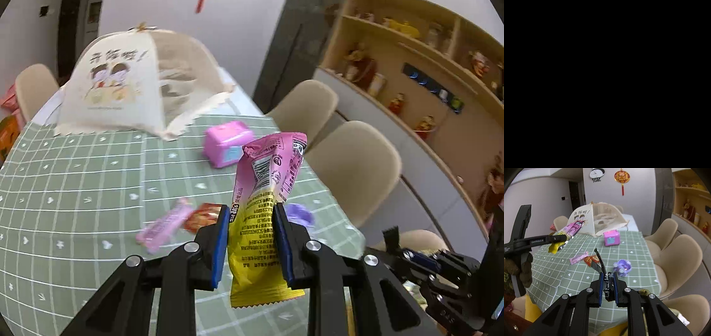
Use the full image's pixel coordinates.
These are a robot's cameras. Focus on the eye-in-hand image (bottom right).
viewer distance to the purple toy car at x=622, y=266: 30.6 cm.
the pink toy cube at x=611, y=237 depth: 45.0 cm.
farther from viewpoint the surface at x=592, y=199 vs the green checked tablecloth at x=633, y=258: The surface at x=592, y=199.
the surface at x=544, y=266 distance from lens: 38.8 cm.
